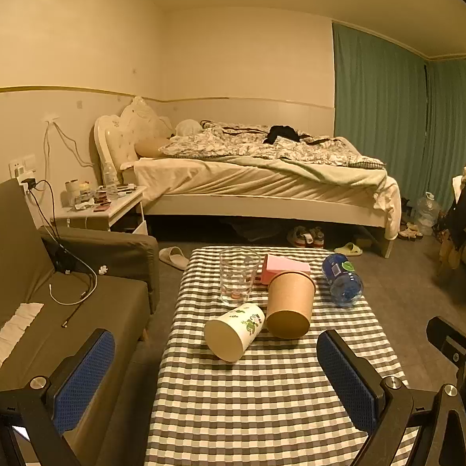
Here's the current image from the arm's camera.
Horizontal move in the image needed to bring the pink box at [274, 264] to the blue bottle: right.
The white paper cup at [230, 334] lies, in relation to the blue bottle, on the left side of it in the image.
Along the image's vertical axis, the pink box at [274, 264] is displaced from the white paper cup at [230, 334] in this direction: up.
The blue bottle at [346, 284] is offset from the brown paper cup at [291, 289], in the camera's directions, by 133 mm right, 1 mm up and 48 mm forward.
